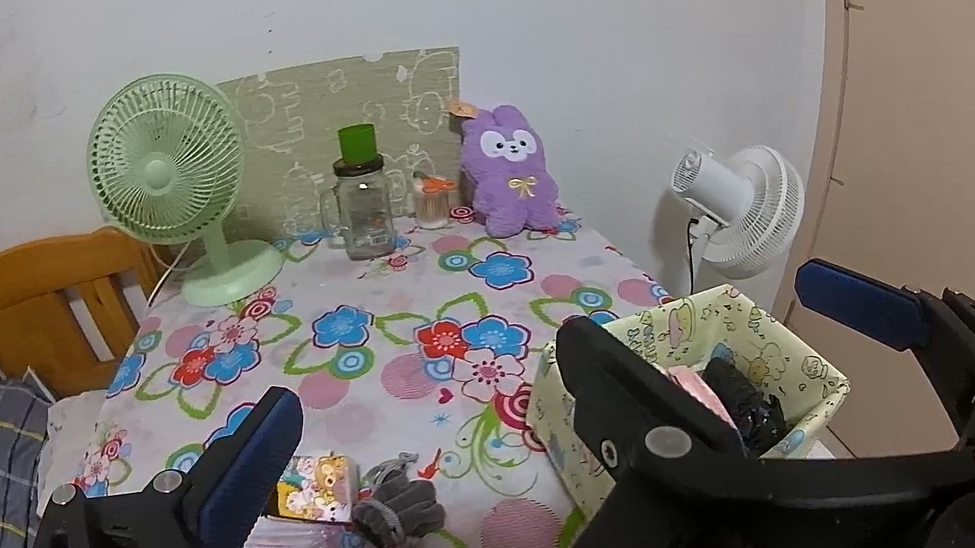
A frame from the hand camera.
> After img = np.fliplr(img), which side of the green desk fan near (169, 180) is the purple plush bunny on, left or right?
left
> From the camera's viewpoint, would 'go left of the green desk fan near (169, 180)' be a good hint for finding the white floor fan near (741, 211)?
no
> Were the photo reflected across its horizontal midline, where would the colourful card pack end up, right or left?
left
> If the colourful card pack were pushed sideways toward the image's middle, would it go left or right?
right
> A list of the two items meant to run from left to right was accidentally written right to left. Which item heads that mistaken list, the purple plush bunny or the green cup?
the purple plush bunny
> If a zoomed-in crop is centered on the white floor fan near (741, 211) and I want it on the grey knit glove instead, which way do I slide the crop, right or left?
left
